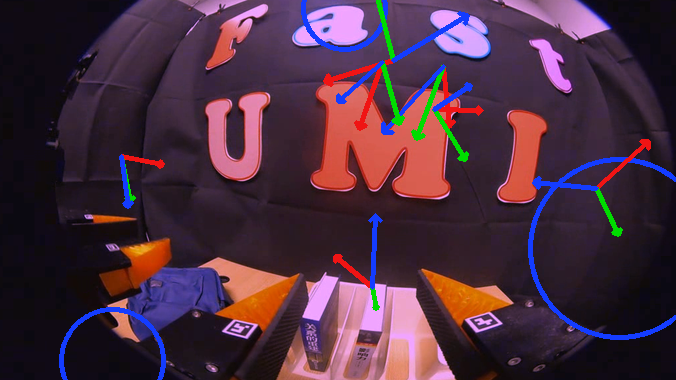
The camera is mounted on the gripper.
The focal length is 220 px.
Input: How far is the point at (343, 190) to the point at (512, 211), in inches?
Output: 19.6 inches
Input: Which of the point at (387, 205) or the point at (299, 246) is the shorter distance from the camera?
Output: The point at (387, 205)
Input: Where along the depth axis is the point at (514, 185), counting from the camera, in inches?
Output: 17.0 inches
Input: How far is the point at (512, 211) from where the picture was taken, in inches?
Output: 17.9 inches
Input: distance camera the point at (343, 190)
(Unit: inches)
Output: 21.2 inches
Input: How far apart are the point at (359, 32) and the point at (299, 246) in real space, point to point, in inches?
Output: 29.0 inches
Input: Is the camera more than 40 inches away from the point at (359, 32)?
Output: No
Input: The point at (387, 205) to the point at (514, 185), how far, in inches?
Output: 14.8 inches
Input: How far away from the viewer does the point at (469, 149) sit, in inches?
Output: 17.3 inches
